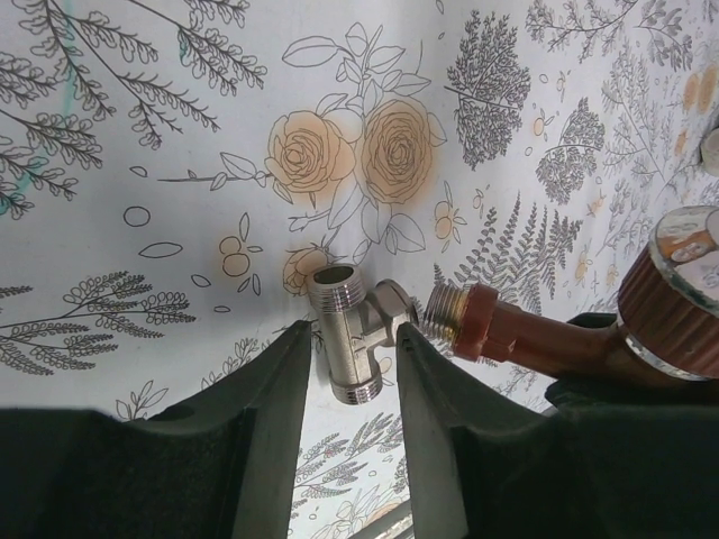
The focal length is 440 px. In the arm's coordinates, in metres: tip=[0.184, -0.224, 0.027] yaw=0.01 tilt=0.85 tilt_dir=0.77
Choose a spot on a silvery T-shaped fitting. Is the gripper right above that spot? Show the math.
Silvery T-shaped fitting: pixel (361, 320)
Going straight down, the gripper lands at: (344, 326)
Error right in the image ≈ 0.007 m
Error up in the image ≈ 0.000 m
Image right, in the arm's axes = (cos(yaw), sin(yaw)) = (cos(0.01), sin(0.01)) = (1.000, 0.010)
Image up, in the arm's axes = (-sin(yaw), cos(yaw)) = (-0.010, 1.000)
Move = error right · image right + error up · image up = 0.007 · (1.000, 0.010) + 0.000 · (-0.010, 1.000) = (0.007, 0.000) m
New position = tip + move = (0.184, -0.224) + (0.007, 0.000) = (0.191, -0.224) m
Length of the move = √(0.007² + 0.000²) = 0.007 m
Lined up (within 0.02 m)? 0.007 < 0.02, so yes
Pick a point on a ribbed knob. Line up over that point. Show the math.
Ribbed knob: pixel (670, 286)
Going straight down, the gripper lands at: (344, 326)
Error right in the image ≈ 0.029 m
Error up in the image ≈ 0.032 m
Image right, in the arm's axes = (cos(yaw), sin(yaw)) = (cos(0.01), sin(0.01)) = (1.000, 0.010)
Image up, in the arm's axes = (-sin(yaw), cos(yaw)) = (-0.010, 1.000)
Move = error right · image right + error up · image up = 0.029 · (1.000, 0.010) + 0.032 · (-0.010, 1.000) = (0.029, 0.032) m
New position = tip + move = (0.184, -0.224) + (0.029, 0.032) = (0.213, -0.192) m
Length of the move = √(0.029² + 0.032²) = 0.043 m
Lined up already (within 0.02 m)? 0.043 ≥ 0.02, so no
